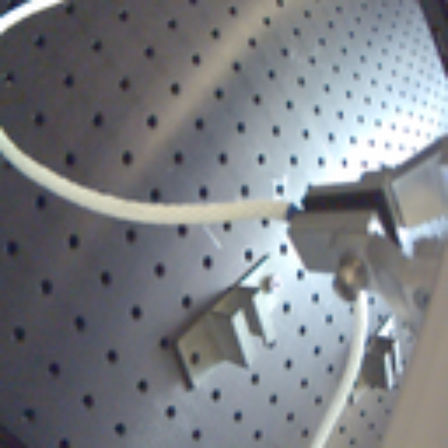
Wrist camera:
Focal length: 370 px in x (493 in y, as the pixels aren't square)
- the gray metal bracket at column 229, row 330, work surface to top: 3 cm
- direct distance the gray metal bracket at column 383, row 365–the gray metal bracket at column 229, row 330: 18 cm
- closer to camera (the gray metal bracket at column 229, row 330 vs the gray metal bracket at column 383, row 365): the gray metal bracket at column 229, row 330
